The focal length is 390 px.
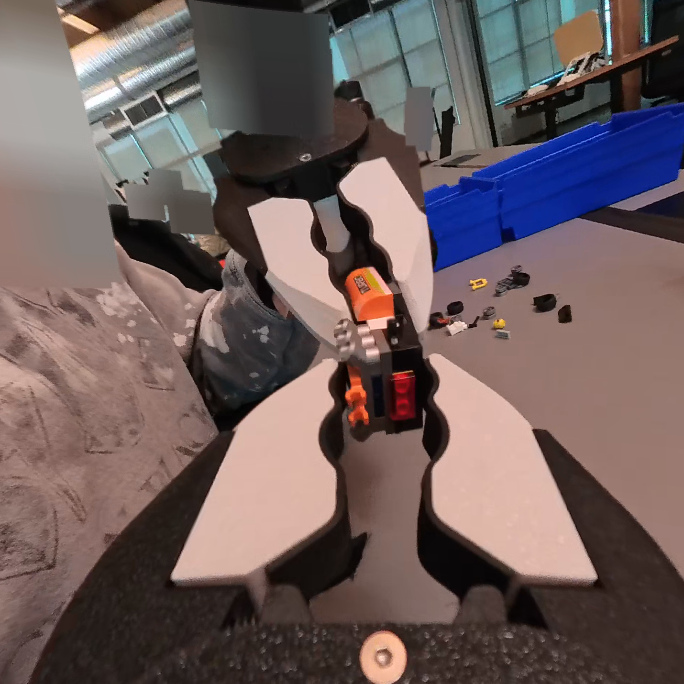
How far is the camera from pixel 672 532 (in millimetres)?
167

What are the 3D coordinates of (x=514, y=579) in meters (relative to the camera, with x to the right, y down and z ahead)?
(0.028, 0.038, 0.055)

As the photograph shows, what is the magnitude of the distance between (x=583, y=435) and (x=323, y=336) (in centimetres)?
20.7

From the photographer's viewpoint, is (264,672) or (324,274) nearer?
(264,672)

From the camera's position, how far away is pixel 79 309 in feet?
1.009

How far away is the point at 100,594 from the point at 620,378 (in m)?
0.332

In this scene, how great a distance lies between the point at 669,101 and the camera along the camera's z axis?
11.506ft

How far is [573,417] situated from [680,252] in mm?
292

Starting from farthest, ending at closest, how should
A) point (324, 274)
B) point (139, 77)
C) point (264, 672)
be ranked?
point (139, 77)
point (324, 274)
point (264, 672)

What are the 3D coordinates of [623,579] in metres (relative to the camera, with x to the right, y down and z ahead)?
(0.045, 0.038, 0.053)

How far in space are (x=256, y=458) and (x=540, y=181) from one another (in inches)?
26.56

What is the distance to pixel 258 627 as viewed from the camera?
0.050 m

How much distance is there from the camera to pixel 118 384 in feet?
0.977

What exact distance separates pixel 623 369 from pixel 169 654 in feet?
1.108

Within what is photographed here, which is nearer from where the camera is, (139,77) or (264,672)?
(264,672)

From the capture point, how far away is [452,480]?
75mm

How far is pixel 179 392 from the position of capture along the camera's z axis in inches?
13.99

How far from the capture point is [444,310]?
0.521m

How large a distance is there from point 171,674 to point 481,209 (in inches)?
26.81

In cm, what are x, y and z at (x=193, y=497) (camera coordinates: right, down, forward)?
(-2.9, 3.1, 7.7)

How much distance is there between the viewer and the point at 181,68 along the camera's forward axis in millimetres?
5598

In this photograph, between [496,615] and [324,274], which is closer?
[496,615]

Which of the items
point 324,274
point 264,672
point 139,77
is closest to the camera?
point 264,672
